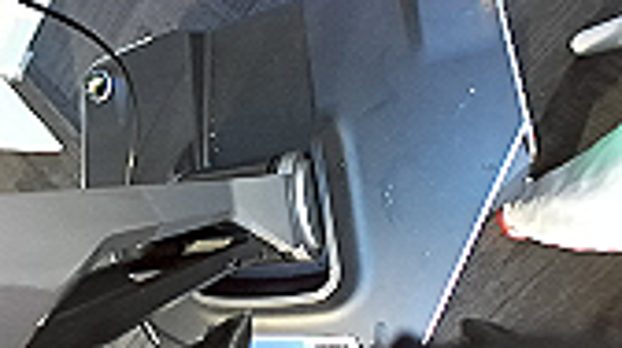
The photo places the spot at (20, 87) at a depth of 38.7 inches.
The distance from the camera to the spot at (179, 120) is 19.1 inches.
From the look of it, the spot at (379, 161) is 15.2 inches from the camera.
The photo places the spot at (360, 135) at a depth of 15.6 inches.
